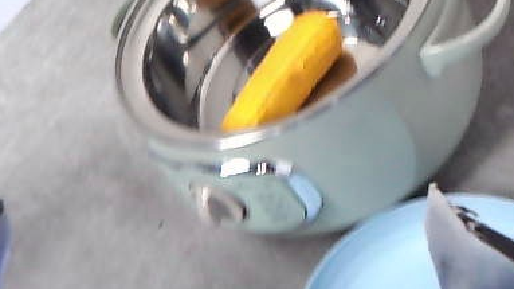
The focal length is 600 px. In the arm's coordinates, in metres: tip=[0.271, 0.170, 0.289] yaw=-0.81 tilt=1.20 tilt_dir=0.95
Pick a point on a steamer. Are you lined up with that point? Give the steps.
Steamer: pixel (387, 143)
Going straight down, the gripper lands: below the picture
Error right in the picture ≈ 0.022 m
Error up in the picture ≈ 0.163 m
Picture right, in the arm's axes = (cos(yaw), sin(yaw)) = (cos(-0.81), sin(-0.81)) = (0.689, -0.724)
Picture up, in the arm's axes = (-sin(yaw), cos(yaw)) = (0.724, 0.689)
Move = error right · picture right + error up · picture up = 0.022 · (0.689, -0.724) + 0.163 · (0.724, 0.689) = (0.133, 0.096) m
New position = tip + move = (0.271, 0.170) + (0.133, 0.096) = (0.404, 0.266) m
Length of the move = √(0.133² + 0.096²) = 0.164 m
Lined up (within 0.02 m)? 0.164 ≥ 0.02, so no
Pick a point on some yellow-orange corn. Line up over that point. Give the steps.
Yellow-orange corn: pixel (289, 66)
Going straight down, the gripper lands: below the picture
Error right in the picture ≈ -0.029 m
Error up in the picture ≈ 0.242 m
Picture right, in the arm's axes = (cos(yaw), sin(yaw)) = (cos(-0.81), sin(-0.81)) = (0.689, -0.724)
Picture up, in the arm's axes = (-sin(yaw), cos(yaw)) = (0.724, 0.689)
Move = error right · picture right + error up · picture up = -0.029 · (0.689, -0.724) + 0.242 · (0.724, 0.689) = (0.155, 0.188) m
New position = tip + move = (0.271, 0.170) + (0.155, 0.188) = (0.426, 0.358) m
Length of the move = √(0.155² + 0.188²) = 0.244 m
Lined up before the move (within 0.02 m)? 0.244 ≥ 0.02, so no
